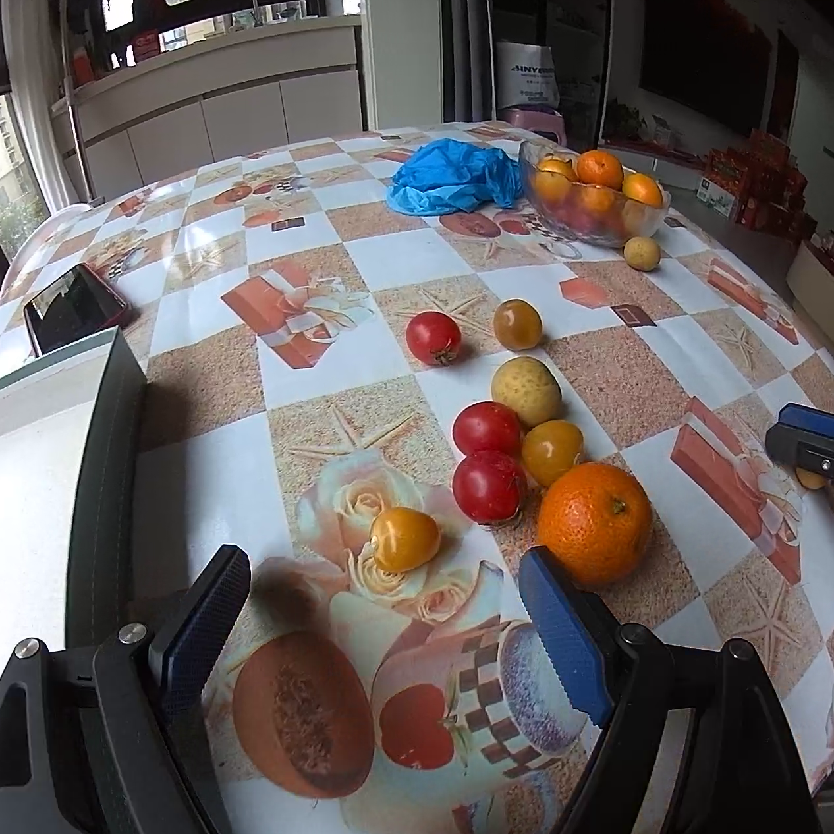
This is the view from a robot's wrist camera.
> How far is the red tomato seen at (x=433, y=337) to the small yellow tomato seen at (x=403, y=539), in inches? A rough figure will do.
about 3 in
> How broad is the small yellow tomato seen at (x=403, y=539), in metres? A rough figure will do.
about 0.02 m
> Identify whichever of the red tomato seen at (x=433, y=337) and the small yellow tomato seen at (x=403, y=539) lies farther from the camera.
the red tomato
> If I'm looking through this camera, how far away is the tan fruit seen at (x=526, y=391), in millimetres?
about 138 mm
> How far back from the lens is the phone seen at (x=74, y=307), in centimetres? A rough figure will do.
about 23 cm
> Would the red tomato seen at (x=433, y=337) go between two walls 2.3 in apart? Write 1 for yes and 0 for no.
1
